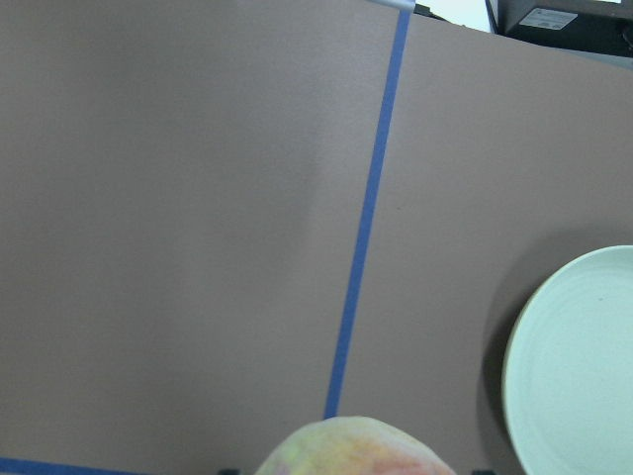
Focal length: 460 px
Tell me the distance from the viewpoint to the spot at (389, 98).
About 0.386 metres.

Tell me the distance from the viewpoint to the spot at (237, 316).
About 0.350 metres.

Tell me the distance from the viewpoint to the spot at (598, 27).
About 0.482 metres.

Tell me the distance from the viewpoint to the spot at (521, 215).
About 0.395 metres.

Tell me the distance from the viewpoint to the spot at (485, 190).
About 0.392 metres.

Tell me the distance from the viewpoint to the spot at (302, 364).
About 0.354 metres.

